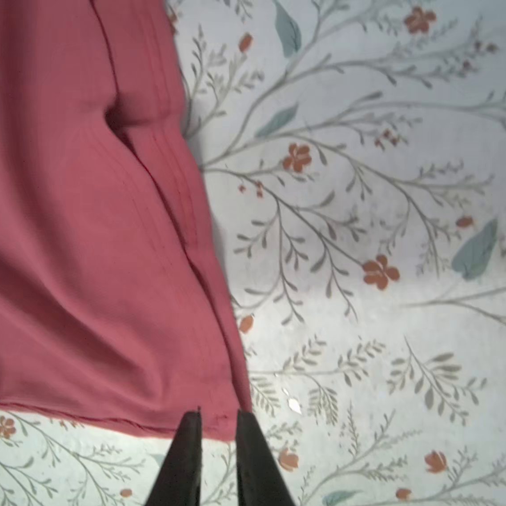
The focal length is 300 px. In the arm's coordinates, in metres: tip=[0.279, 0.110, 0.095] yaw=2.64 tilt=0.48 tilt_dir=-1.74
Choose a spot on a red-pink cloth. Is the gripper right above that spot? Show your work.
Red-pink cloth: at (7, 267)
Spot straight below the gripper: (239, 347)
Gap right in the image ≈ -0.152 m
Gap up in the image ≈ 0.043 m
Image right, in the arm's axes = (cos(yaw), sin(yaw)) = (cos(2.64), sin(2.64)) = (-0.877, 0.481)
Image up, in the arm's axes = (-sin(yaw), cos(yaw)) = (-0.481, -0.877)
Move = gap right × image right + gap up × image up = -0.152 × (-0.877, 0.481) + 0.043 × (-0.481, -0.877) = (0.113, -0.111) m
New position = tip + move = (0.279, 0.110) + (0.113, -0.111) = (0.392, -0.001) m
Distance to move = √(0.113² + (-0.111)²) = 0.158 m
Lined up (within 0.02 m)? 0.158 ≥ 0.02, so no
